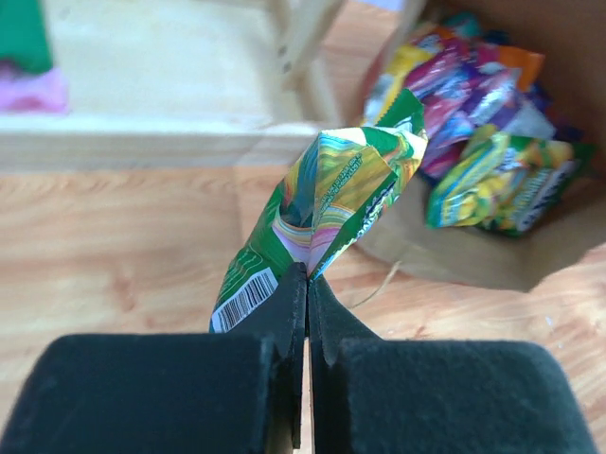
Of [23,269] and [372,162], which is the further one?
[23,269]

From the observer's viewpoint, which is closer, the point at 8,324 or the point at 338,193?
the point at 338,193

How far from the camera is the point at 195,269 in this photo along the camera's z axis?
0.312m

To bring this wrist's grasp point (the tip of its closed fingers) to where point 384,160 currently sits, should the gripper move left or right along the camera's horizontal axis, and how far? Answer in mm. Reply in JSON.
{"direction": "right", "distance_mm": 29}

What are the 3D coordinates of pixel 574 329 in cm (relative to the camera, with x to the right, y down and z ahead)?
(35.8, 13.4, 49.2)

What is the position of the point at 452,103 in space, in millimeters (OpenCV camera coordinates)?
(157, -139, 403)

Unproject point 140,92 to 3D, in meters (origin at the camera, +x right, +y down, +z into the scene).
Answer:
(-0.159, -0.131, 0.348)

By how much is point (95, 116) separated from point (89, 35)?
0.139 m

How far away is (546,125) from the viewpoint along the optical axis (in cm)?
41.7

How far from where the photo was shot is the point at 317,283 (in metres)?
0.124

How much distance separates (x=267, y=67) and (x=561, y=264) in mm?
395

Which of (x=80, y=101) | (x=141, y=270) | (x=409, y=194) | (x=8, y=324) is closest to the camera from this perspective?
(x=8, y=324)

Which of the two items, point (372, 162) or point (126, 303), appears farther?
point (126, 303)

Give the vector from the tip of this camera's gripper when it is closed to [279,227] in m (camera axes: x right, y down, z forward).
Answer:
(-0.012, -0.020, 0.010)

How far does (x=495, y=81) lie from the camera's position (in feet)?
1.283

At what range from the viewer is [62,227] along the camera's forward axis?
0.281m

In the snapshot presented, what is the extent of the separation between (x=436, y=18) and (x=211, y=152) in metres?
0.321

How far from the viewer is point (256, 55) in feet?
1.405

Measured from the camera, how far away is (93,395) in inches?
1.22

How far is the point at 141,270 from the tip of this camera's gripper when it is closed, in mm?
196

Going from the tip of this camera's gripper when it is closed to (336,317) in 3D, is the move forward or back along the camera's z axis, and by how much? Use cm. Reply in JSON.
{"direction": "back", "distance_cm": 5.6}

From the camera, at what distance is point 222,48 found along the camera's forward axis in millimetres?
411

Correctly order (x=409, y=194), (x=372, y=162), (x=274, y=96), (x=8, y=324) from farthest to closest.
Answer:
(x=409, y=194)
(x=274, y=96)
(x=8, y=324)
(x=372, y=162)

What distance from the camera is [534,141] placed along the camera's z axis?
1.295 feet

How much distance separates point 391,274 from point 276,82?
253mm

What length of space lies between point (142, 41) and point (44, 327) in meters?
0.285

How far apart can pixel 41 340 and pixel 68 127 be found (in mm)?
149
